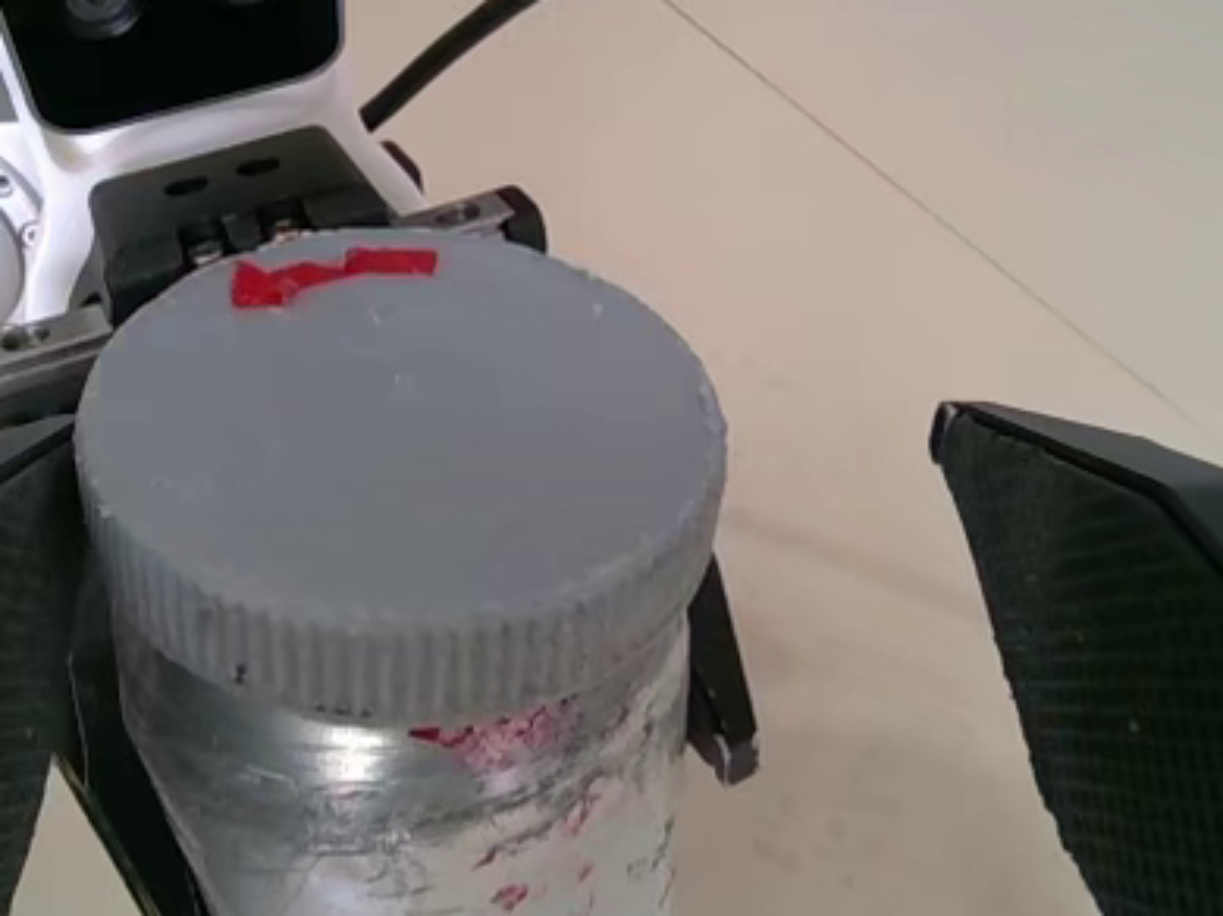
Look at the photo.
### How wide is the grey lid from the gripper's point of view (centimetres)? No need to be exact.
The true width of the grey lid is 4 centimetres.

### So how far away from us is the grey lid in this picture (centimetres)? No need to be exact.
From the viewpoint of this photo, the grey lid is 8 centimetres away.

